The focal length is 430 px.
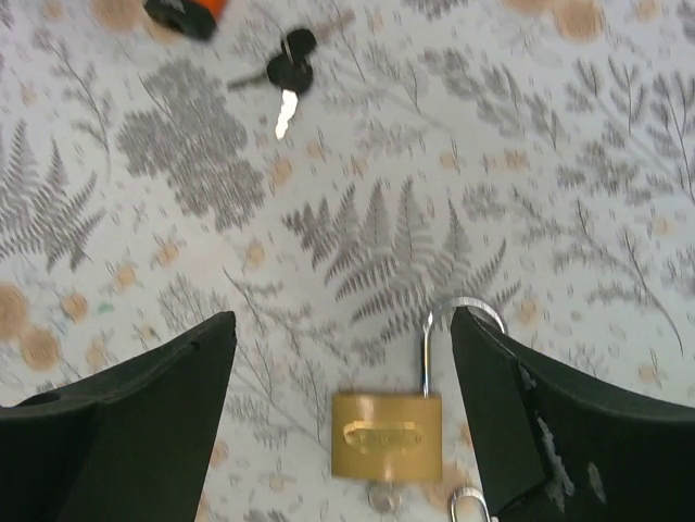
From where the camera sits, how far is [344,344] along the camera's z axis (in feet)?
0.90

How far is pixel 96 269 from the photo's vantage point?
29.7cm

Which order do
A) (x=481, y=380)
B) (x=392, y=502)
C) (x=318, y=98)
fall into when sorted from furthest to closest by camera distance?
(x=318, y=98) → (x=392, y=502) → (x=481, y=380)

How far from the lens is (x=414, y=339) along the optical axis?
0.888 ft

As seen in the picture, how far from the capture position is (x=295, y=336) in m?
0.28

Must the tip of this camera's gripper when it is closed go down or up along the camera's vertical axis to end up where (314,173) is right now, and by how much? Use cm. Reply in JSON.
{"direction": "up", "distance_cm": 8.1}

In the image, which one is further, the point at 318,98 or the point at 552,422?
the point at 318,98

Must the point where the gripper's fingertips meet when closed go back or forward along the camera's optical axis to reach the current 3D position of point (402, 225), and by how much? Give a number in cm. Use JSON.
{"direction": "forward", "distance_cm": 12.7}

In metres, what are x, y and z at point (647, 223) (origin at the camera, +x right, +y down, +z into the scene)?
(0.185, -0.026, 0.260)

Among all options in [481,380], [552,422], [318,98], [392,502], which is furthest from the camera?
[318,98]

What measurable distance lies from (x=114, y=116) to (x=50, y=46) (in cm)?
7.8

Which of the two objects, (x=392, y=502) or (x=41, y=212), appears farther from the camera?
(x=41, y=212)

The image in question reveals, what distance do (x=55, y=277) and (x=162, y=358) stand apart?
0.853 feet

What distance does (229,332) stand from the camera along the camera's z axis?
0.14 m

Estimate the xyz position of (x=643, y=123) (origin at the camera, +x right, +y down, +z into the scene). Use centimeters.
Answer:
(18.5, -8.9, 26.4)

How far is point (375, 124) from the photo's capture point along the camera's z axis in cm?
28.3

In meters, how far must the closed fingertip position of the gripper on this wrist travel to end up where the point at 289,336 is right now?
0.14

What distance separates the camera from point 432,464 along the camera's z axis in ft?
0.82

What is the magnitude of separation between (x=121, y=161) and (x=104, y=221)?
1.73 inches

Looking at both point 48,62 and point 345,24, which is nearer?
point 345,24

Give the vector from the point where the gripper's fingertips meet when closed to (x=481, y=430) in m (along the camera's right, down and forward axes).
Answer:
(0.038, 0.026, -0.032)

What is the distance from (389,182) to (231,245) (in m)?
0.11

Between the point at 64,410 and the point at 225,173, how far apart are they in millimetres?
247

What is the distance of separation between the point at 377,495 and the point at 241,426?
0.10 m

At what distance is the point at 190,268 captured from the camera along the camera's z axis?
0.951ft

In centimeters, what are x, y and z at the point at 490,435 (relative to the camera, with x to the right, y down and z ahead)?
(3.7, 4.4, 11.0)

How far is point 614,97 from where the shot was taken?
26.7 cm
